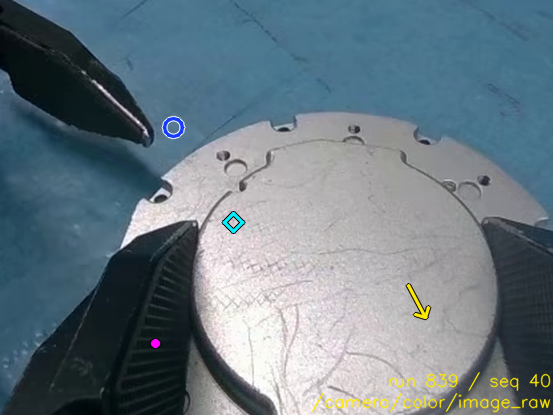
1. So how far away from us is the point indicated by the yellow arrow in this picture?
9.0 cm
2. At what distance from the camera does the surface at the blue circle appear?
17.9 cm
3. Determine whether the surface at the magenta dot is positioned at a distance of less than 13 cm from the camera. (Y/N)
Y
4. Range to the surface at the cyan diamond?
10.5 cm
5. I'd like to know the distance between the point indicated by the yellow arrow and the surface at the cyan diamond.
4.0 cm
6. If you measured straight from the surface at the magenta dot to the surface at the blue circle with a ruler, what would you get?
11.3 cm
